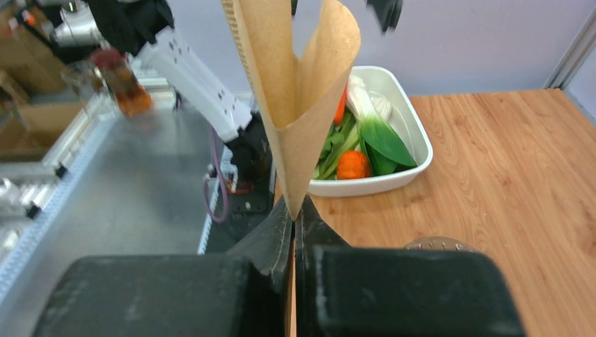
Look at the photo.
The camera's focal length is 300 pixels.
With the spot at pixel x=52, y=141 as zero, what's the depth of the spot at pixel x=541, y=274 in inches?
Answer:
-25.7
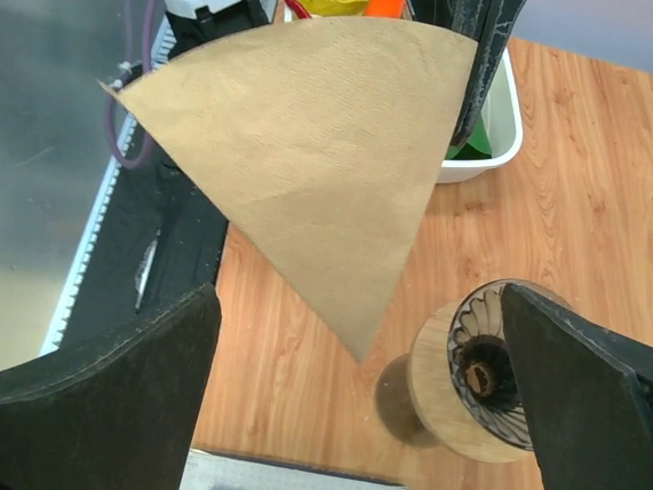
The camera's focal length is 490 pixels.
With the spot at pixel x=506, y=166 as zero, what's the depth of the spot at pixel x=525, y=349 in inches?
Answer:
-21.0
